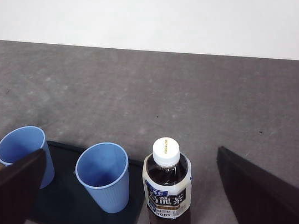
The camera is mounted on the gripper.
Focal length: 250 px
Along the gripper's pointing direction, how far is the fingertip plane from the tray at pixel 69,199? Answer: around 10.2 inches
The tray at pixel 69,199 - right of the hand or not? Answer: no
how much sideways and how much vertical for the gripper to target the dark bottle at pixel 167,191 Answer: 1.6 inches to the right, 5.4 inches down
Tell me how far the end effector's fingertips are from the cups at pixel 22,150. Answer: around 16.5 inches
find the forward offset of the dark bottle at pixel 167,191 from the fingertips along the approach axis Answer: around 5.0 inches
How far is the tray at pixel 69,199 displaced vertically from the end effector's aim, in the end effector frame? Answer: 10.9 inches down
